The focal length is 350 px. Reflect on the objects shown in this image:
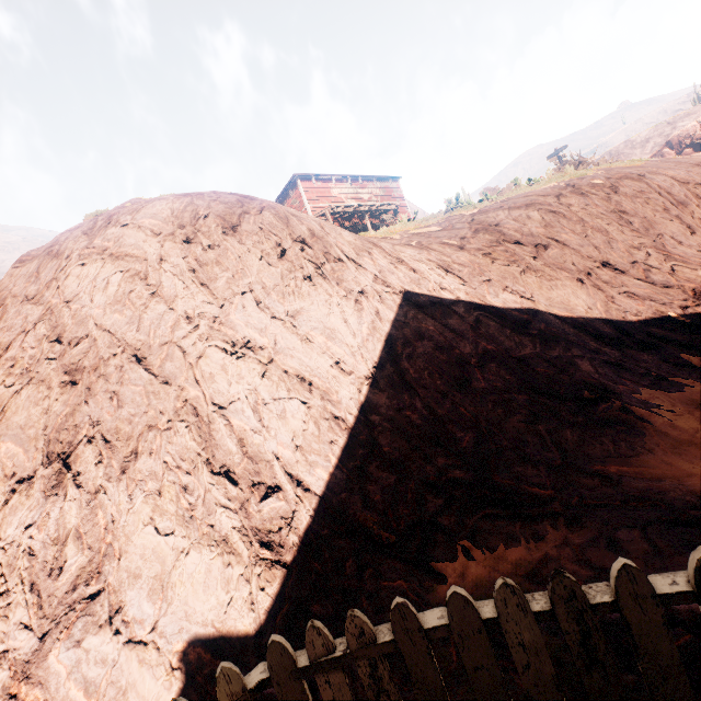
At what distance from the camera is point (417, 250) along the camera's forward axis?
7.23m

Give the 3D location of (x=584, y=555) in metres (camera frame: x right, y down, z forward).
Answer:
(1.89, 1.66, 2.83)

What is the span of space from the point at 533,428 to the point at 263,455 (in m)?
3.28

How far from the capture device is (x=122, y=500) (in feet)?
12.4

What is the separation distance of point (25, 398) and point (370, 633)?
570 cm

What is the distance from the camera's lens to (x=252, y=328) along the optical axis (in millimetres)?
5289

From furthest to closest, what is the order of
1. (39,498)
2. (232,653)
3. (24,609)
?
(39,498) → (24,609) → (232,653)

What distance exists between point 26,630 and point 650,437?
255 inches

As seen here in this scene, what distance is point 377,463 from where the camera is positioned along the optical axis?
4070 mm

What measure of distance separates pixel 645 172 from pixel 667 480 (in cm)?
949

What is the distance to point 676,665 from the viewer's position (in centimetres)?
145

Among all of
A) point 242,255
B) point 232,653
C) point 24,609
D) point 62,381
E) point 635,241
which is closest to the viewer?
point 232,653

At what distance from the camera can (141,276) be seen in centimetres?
607

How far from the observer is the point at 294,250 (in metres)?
6.28

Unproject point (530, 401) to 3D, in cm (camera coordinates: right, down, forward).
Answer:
(241, 68, 468)

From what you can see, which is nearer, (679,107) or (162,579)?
(162,579)

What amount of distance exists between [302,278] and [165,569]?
4299 mm

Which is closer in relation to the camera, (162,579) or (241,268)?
(162,579)

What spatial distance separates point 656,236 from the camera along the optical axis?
738 centimetres

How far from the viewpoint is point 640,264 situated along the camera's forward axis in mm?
6844

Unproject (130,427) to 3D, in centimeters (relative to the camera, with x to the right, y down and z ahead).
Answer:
(-271, 95, 433)

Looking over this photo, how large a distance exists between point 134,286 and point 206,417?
3135 mm

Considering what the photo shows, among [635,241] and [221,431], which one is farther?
[635,241]
